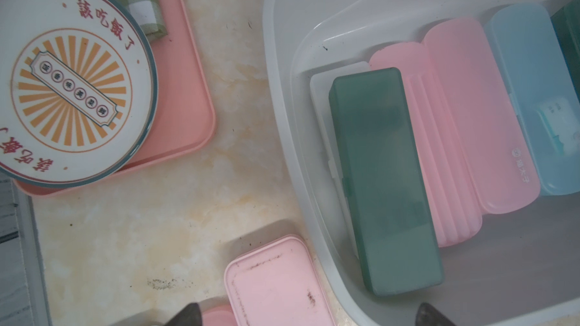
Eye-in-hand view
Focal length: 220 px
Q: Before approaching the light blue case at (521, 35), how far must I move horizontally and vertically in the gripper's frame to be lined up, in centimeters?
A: Move 24.7 centimeters right and 11.9 centimeters up.
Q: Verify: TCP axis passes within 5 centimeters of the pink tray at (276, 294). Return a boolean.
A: false
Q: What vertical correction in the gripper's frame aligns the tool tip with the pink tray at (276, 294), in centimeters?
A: Go 9.8 centimeters down.
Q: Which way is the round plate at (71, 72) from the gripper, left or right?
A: From what I can see, left.
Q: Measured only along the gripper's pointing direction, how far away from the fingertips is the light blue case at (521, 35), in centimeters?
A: It's 22.6 centimeters.
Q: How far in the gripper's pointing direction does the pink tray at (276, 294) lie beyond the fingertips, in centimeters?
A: About 8.3 centimeters.
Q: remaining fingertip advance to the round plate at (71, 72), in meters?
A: 0.202 meters or so.
